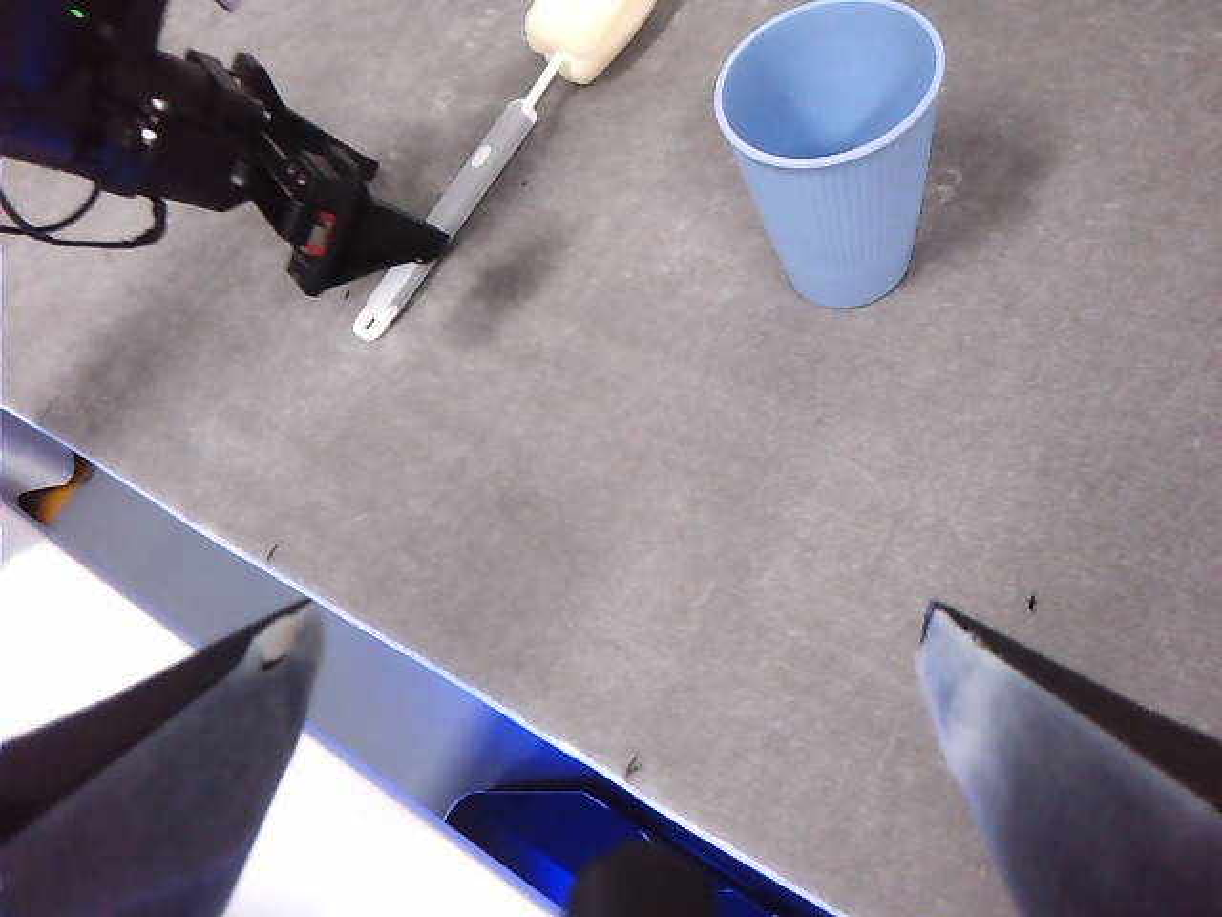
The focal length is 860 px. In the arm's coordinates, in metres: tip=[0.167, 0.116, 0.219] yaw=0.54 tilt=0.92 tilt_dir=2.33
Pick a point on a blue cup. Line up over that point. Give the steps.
Blue cup: pixel (825, 100)
Spot straight below the gripper: (778, 812)
Offset right in the image ≈ 0.050 m
Offset up in the image ≈ 0.264 m
Image right, in the arm's axes = (cos(yaw), sin(yaw)) = (cos(0.54), sin(0.54)) = (0.858, 0.514)
Image up, in the arm's axes = (-sin(yaw), cos(yaw)) = (-0.514, 0.858)
Move = offset right · image right + offset up · image up = 0.050 · (0.858, 0.514) + 0.264 · (-0.514, 0.858) = (-0.093, 0.252) m
Goal = tip + move = (0.167, 0.116) + (-0.093, 0.252) = (0.074, 0.368) m
Length of the move = √((-0.093)² + 0.252²) = 0.269 m
Lined up before moving (within 0.02 m)? 0.269 ≥ 0.02, so no
